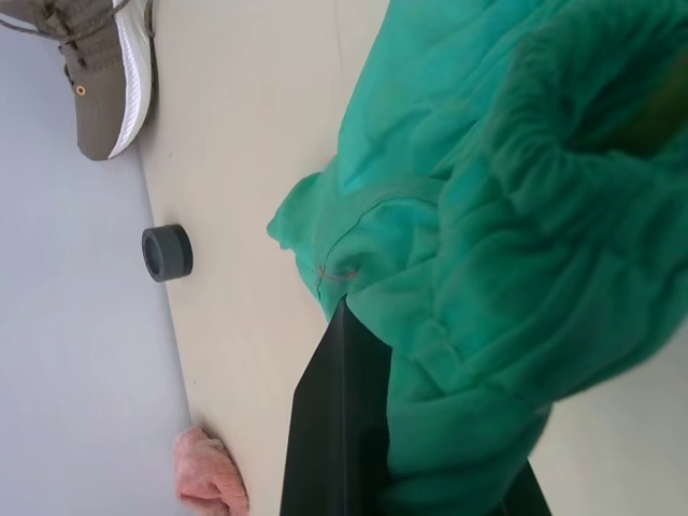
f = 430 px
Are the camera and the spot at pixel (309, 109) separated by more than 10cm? yes
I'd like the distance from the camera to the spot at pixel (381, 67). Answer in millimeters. around 149mm
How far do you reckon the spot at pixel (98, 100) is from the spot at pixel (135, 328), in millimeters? around 287mm
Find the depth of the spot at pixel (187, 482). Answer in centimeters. around 51.3cm
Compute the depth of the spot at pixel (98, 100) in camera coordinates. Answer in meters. around 0.436m
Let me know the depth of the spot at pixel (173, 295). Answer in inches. around 22.6in
